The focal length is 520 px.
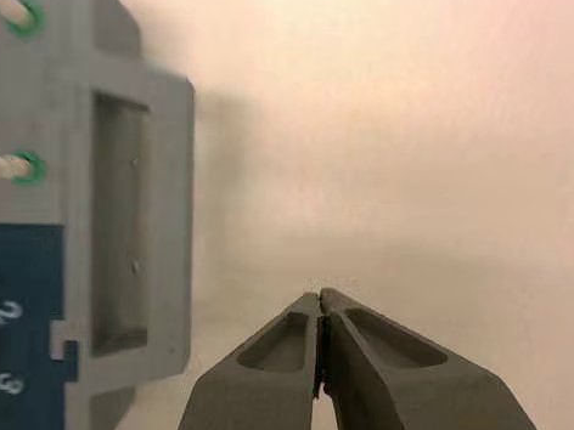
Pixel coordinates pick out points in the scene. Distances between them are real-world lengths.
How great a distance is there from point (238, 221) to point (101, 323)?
99 millimetres

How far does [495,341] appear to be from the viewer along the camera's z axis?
29.6cm

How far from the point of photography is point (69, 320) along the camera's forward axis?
0.200 m

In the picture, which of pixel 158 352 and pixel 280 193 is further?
pixel 280 193

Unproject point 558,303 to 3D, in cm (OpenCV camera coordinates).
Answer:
(15.6, 5.1, 29.6)

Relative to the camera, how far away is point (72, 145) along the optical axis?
0.198 m

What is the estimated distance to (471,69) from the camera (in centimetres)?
28.8

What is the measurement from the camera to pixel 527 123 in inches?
11.45

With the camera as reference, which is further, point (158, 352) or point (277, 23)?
point (277, 23)

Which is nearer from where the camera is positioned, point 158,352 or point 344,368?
point 344,368

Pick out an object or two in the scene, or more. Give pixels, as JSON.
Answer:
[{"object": "grey handle", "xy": [144, 220]}]

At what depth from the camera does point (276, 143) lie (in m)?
0.287

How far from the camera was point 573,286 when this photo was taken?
296 millimetres

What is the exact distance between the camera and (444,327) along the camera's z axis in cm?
29.5

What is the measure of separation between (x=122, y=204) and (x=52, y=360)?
0.069 metres

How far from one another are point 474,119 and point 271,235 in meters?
0.131

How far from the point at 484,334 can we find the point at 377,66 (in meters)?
0.164

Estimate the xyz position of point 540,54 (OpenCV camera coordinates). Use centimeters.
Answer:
(14.2, -9.0, 28.9)
